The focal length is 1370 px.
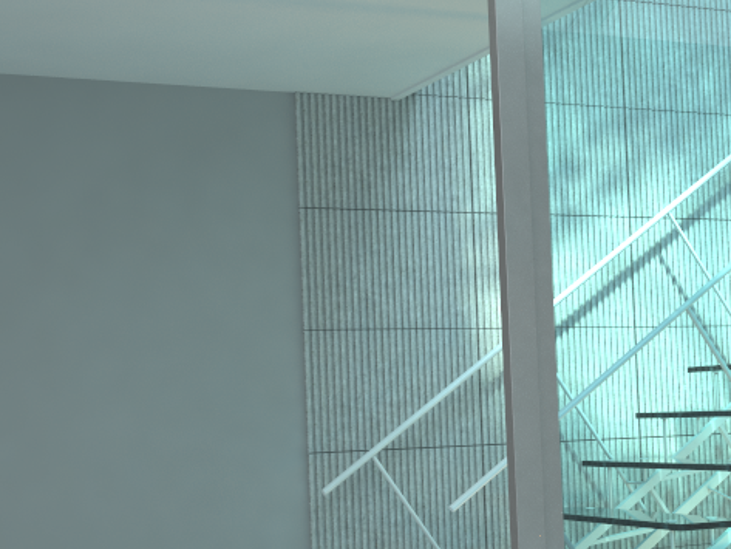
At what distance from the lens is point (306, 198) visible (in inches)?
179

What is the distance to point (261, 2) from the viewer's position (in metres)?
3.59

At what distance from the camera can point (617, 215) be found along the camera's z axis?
2.66 metres

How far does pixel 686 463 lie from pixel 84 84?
94.5 inches

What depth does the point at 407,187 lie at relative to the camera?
4.70m

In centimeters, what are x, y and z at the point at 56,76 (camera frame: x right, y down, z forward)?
(-95, -61, 423)

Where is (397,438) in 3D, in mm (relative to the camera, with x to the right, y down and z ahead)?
(109, 552, 4595)

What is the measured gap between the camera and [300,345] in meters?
4.49

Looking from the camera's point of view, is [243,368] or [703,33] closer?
[703,33]

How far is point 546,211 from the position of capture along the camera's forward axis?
258 centimetres

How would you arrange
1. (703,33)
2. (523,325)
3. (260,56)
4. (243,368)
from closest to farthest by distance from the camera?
1. (523,325)
2. (703,33)
3. (260,56)
4. (243,368)

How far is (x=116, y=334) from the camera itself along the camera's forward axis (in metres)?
4.23

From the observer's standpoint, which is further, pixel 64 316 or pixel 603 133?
pixel 64 316

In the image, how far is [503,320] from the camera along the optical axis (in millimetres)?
2535

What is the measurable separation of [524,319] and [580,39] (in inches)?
22.0

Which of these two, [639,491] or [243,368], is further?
[243,368]

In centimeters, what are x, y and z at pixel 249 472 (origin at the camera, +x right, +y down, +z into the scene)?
(-37, 64, 436)

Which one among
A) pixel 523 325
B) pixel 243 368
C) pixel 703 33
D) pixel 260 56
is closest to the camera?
pixel 523 325

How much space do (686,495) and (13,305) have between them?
225 centimetres

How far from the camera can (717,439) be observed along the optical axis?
270 centimetres

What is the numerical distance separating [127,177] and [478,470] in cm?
155

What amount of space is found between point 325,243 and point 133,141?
713mm

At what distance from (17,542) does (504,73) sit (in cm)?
228
